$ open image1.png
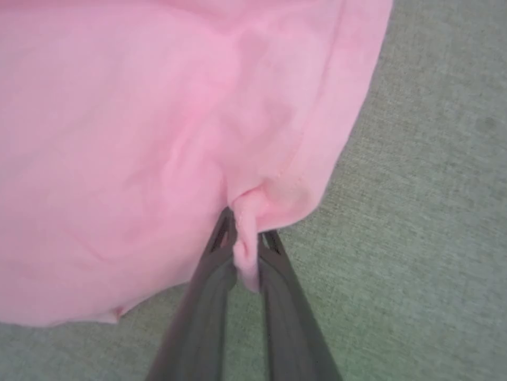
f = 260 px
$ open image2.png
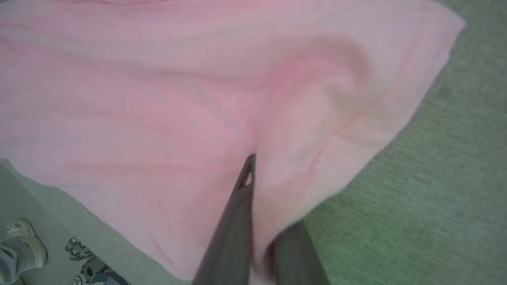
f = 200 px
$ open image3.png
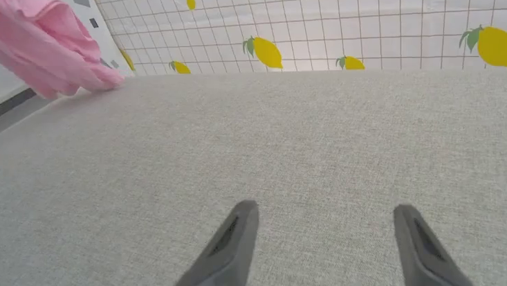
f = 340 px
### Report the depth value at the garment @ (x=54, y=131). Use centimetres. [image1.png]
Around 10.2 cm.

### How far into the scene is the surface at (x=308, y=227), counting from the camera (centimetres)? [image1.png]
Around 10.4 cm.

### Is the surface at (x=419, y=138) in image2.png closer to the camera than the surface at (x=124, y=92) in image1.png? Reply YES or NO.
YES.

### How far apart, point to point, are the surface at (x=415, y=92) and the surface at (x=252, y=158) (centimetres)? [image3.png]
Around 16.1 cm.

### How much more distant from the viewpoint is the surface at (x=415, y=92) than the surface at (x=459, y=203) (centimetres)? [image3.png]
Around 12.4 cm.

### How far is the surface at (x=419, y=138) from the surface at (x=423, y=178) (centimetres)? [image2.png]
Around 1.6 cm.

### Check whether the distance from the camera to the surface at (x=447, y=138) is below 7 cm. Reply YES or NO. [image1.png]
NO.

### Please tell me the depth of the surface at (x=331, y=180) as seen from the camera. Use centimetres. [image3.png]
Around 21.8 cm.

